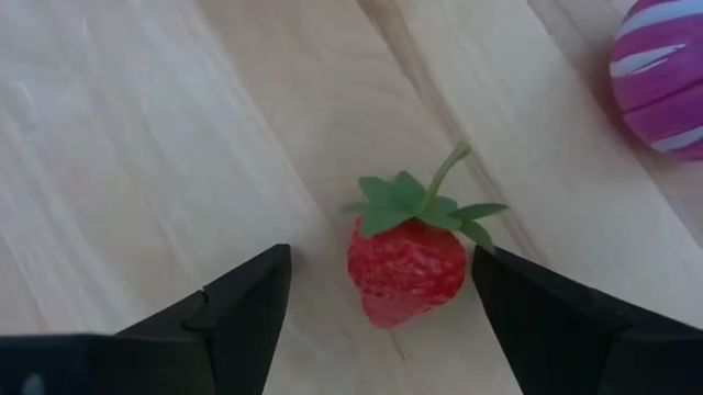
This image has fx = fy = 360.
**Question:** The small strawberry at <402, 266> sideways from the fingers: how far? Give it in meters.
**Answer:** 0.002 m to the right

